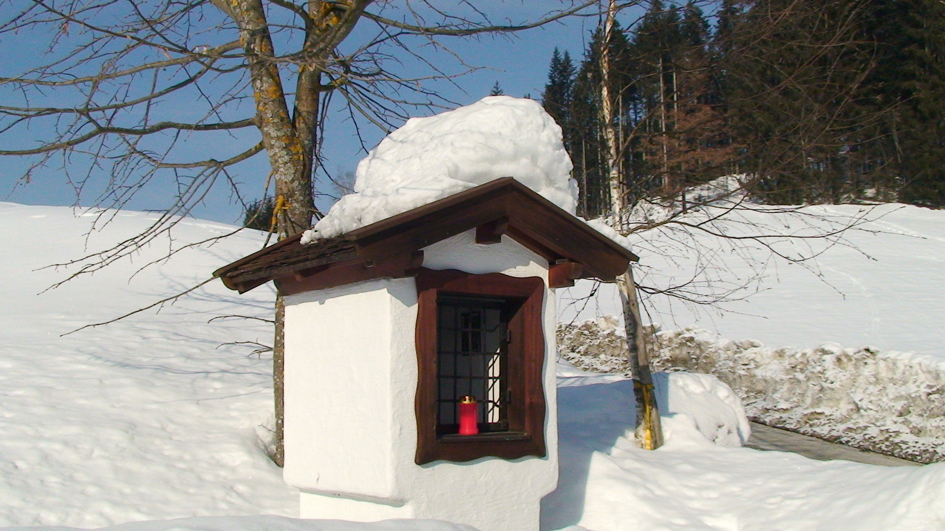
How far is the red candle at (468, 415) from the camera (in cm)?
557.4
